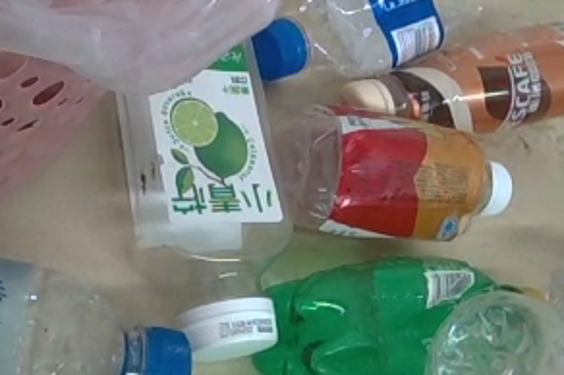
If a divider were set up midway between the green bottle located at (356, 323) and the white cap located at (236, 327), which compartment would the green bottle located at (356, 323) end up in, from the camera's view: right or left?
A. right B. left
=> A
Which way would a fan aimed from the green bottle located at (356, 323) at the white cap located at (236, 327) push the air, left or right as seen by the camera?
A. right B. left
=> B
